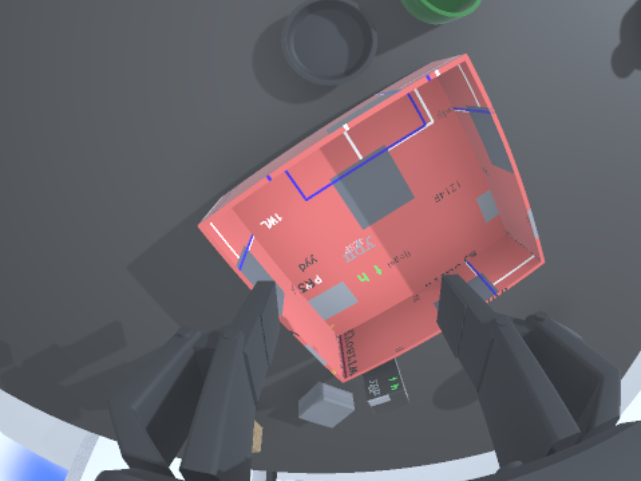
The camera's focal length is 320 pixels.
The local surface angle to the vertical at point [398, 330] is 0°.
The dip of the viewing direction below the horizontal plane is 65°.
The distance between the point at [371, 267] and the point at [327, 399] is 5 in.
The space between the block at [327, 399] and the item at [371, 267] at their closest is 2 in.
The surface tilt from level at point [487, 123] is 89°.
